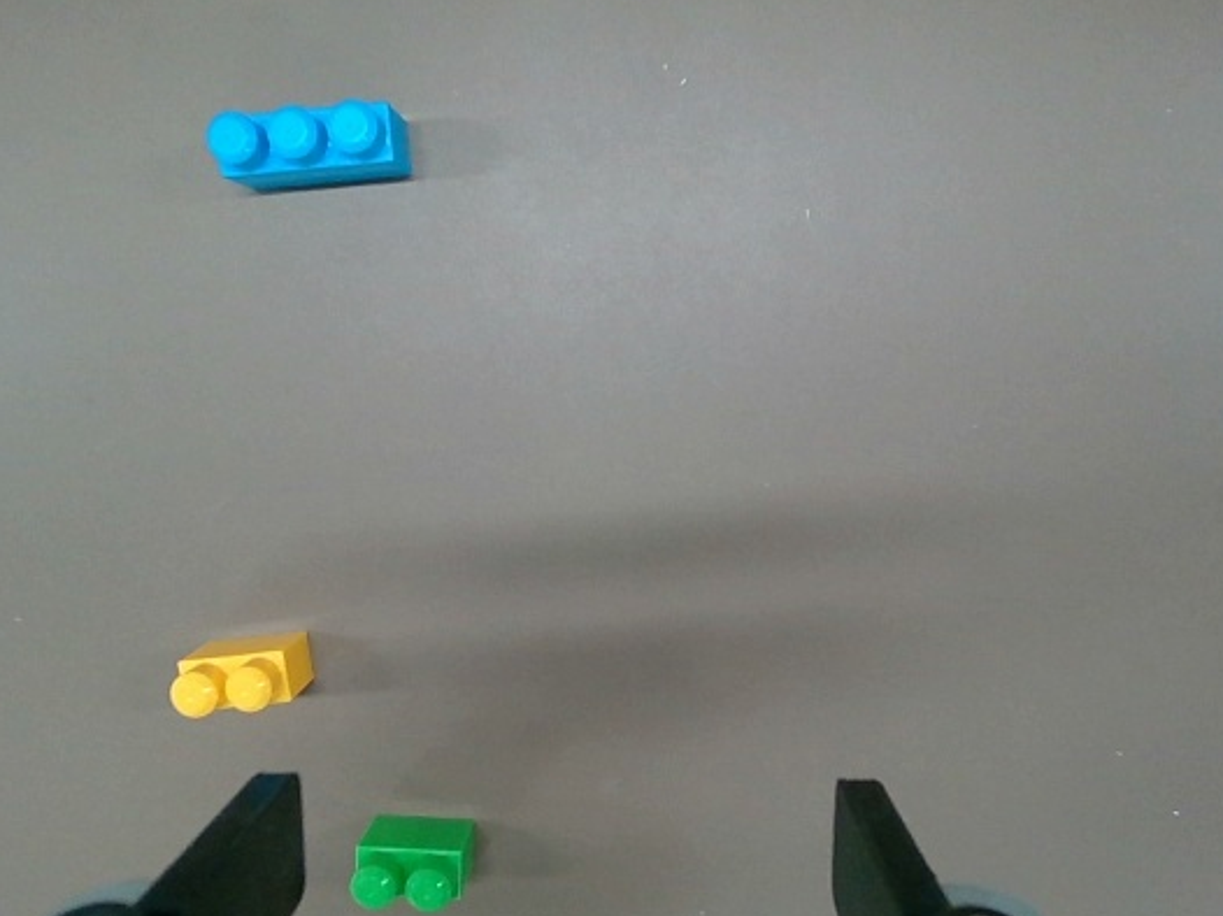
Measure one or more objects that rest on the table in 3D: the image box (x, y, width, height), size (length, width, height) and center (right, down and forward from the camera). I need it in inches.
blue toy brick: [207, 100, 205, 91]; [3.8, 1.4, 2.1]; [-6.3, -6.6, 19.4] in
yellow toy brick: [170, 630, 144, 88]; [2.8, 1.3, 2.2]; [-8.4, 4.9, 20.8] in
green toy brick: [349, 814, 128, 97]; [2.5, 1.3, 2.1]; [-4.6, 9.4, 21.2] in

